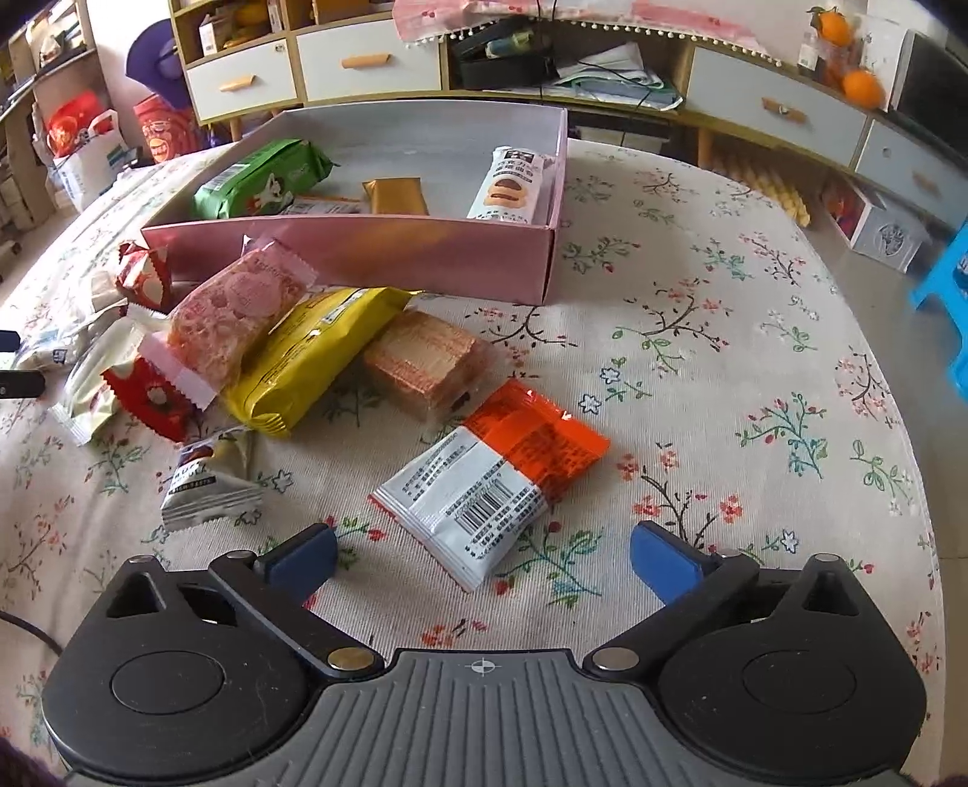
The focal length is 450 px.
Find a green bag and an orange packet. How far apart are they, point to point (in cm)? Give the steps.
Green bag: at (264, 184), depth: about 23.7 cm
Orange packet: at (465, 498), depth: about 14.8 cm
Difference in the image plane: about 22.3 cm
Depth difference = 23.7 - 14.8 = 8.9 cm
Total distance = sqrt(difference in the image plane^2 + depth difference^2) = sqrt(22.3^2 + 8.9^2) = 24.0 cm
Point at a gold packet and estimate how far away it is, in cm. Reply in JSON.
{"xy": [391, 195], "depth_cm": 25.4}
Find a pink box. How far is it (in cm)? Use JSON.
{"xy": [441, 143], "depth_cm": 32.4}
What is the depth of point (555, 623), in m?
0.132
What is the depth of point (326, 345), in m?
0.161
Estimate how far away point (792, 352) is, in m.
0.199
